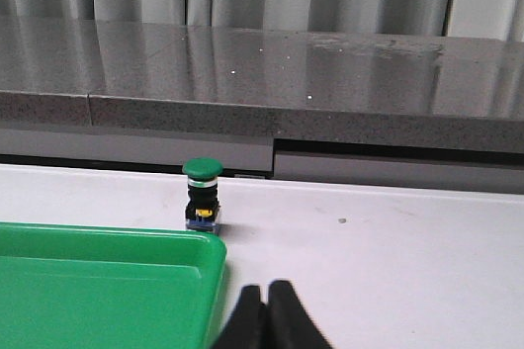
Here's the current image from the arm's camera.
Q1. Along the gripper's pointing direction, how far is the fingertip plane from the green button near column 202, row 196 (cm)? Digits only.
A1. 33.3

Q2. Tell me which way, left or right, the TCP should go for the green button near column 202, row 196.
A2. left

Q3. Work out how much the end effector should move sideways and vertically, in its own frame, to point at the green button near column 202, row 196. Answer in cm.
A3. 6.1 left; 9.9 down

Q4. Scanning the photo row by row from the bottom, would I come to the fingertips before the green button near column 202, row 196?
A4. yes

